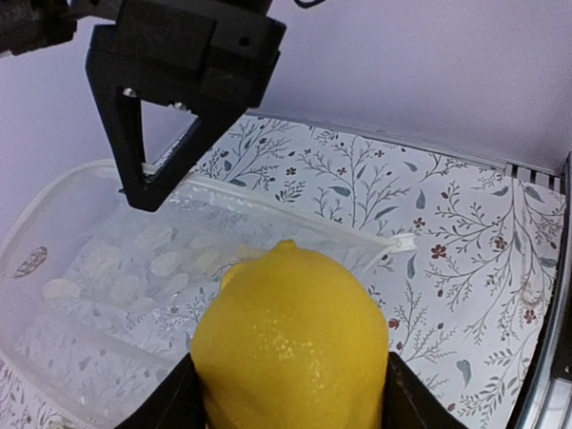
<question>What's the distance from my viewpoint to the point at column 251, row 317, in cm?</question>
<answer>~7.6 cm</answer>
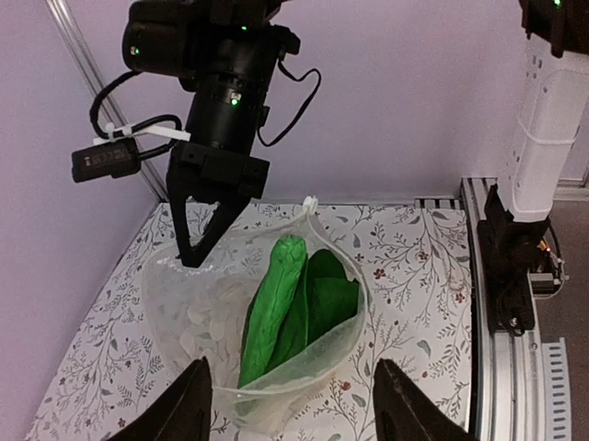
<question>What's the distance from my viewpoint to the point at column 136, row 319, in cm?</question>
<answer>~51.5 cm</answer>
